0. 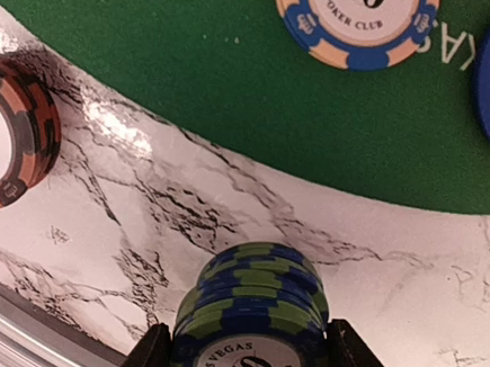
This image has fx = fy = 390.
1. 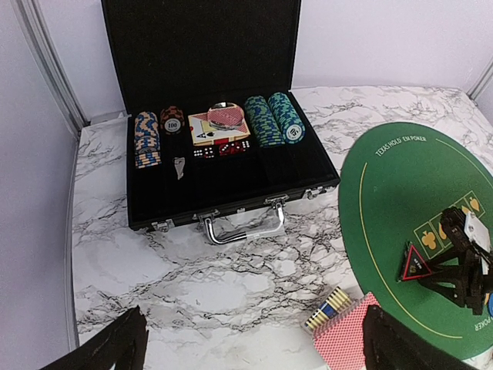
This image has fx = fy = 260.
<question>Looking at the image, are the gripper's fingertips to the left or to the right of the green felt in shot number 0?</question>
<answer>right</answer>
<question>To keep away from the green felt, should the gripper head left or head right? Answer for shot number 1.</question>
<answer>left</answer>
